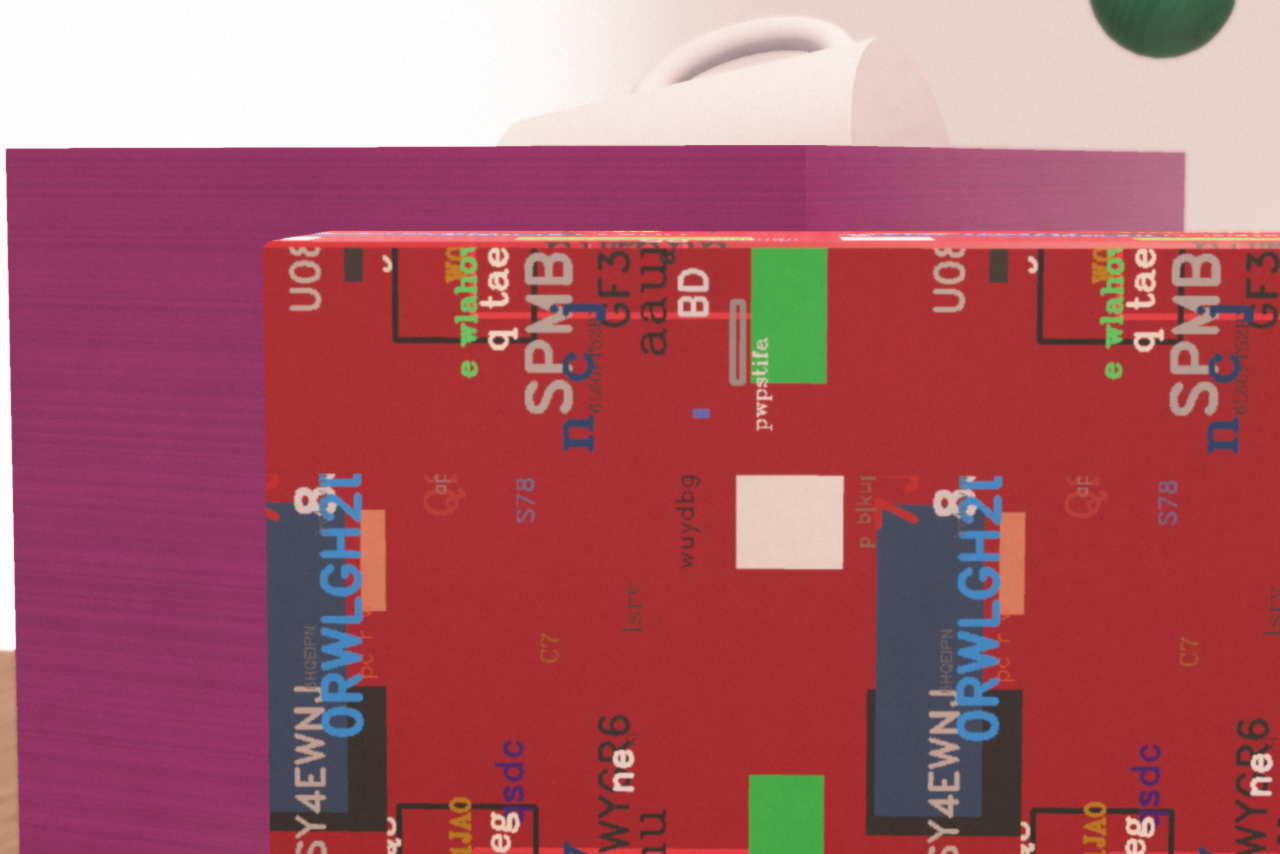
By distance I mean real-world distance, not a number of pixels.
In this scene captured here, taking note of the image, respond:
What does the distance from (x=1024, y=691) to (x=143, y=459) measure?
1.035 feet

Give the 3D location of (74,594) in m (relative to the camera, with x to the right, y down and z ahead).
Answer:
(-0.131, 0.039, 0.649)

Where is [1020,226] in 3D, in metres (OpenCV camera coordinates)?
(0.094, -0.050, 0.690)

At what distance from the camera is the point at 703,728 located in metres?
0.37

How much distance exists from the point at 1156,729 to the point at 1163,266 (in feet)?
0.20

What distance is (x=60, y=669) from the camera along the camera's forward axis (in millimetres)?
653

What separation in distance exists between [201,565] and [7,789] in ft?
13.35

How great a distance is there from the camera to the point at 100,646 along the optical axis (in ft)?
2.12

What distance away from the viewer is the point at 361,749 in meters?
0.37

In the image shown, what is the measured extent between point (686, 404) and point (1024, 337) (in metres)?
0.04

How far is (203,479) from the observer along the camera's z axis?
2.070ft

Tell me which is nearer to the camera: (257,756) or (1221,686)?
(1221,686)

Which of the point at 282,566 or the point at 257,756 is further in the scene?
the point at 257,756

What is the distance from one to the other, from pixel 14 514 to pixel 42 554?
1.2cm

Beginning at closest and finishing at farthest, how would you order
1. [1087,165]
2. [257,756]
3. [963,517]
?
[963,517]
[257,756]
[1087,165]

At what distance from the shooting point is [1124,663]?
1.211 ft

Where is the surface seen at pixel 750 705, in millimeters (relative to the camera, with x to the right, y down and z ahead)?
(15, 37, 371)

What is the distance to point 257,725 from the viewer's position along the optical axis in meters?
0.63

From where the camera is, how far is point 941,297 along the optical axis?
365 millimetres

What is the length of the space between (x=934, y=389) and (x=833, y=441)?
0.01m

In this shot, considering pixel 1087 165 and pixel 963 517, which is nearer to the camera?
pixel 963 517

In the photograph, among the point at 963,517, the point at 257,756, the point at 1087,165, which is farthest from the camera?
the point at 1087,165

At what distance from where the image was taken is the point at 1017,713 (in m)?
0.37
